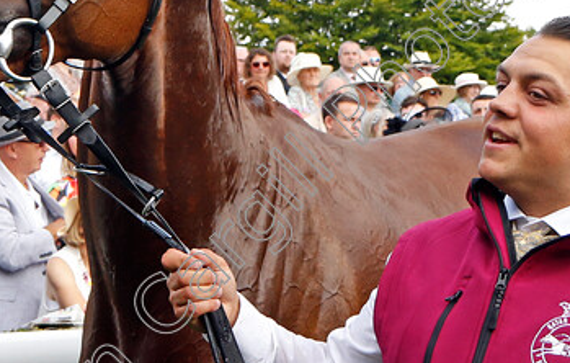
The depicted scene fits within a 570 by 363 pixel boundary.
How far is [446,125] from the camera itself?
4137 millimetres

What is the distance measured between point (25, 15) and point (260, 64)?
6.43 meters

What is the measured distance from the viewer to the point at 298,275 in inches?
112

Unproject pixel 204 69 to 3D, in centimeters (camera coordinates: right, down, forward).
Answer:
(-19, -27, 267)

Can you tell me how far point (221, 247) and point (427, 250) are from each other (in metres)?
0.77

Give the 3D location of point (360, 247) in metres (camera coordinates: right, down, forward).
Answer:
(0.20, 0.18, 3.06)

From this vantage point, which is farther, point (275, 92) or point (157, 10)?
point (275, 92)

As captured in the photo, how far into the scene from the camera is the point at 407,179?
11.4 ft

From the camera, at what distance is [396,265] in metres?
2.09

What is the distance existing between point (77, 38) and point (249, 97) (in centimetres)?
74

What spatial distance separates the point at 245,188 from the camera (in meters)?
2.80

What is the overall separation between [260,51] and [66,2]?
661cm

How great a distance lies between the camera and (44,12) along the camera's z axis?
228 cm

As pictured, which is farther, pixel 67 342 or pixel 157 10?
pixel 67 342

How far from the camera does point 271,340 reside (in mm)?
2168

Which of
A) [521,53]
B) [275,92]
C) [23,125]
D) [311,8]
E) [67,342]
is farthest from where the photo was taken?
[311,8]

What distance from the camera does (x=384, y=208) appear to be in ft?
10.6

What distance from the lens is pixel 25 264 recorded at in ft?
16.5

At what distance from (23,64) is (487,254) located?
104 centimetres

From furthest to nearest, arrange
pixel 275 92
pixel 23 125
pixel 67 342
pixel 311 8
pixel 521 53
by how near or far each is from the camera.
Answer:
pixel 311 8, pixel 275 92, pixel 67 342, pixel 23 125, pixel 521 53

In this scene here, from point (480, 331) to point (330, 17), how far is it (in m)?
28.3

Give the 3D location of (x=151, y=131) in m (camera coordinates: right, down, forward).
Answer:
(-0.31, -0.12, 2.56)

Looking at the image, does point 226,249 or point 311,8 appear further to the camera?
point 311,8
